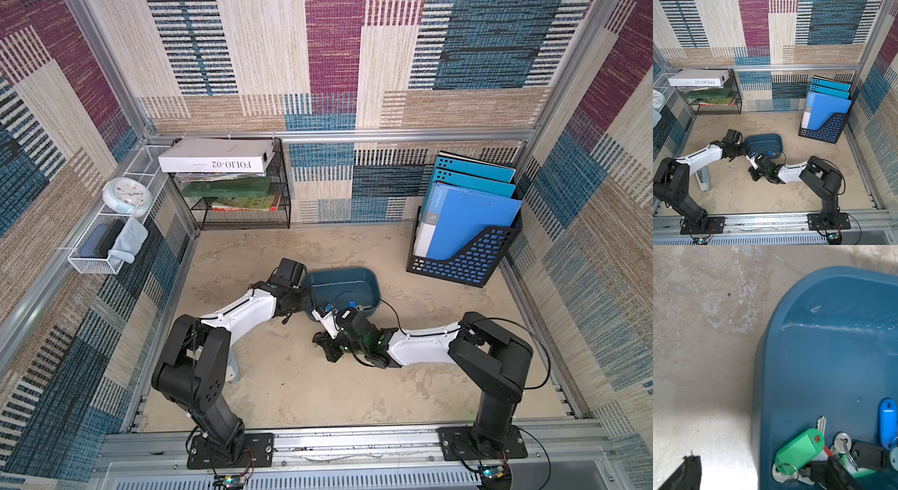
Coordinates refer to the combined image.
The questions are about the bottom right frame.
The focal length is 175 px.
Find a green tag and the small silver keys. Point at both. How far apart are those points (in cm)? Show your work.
Green tag: at (799, 449), depth: about 15.0 cm
Small silver keys: at (841, 444), depth: about 16.5 cm
Difference in the image plane: about 4.3 cm
Depth difference = 16.5 - 15.0 = 1.5 cm
Distance = sqrt(difference in the image plane^2 + depth difference^2) = sqrt(4.3^2 + 1.5^2) = 4.6 cm
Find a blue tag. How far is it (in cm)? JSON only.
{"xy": [888, 422], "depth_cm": 17.9}
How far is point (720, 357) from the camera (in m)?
0.14
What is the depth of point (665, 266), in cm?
12.8
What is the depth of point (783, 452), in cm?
14.7
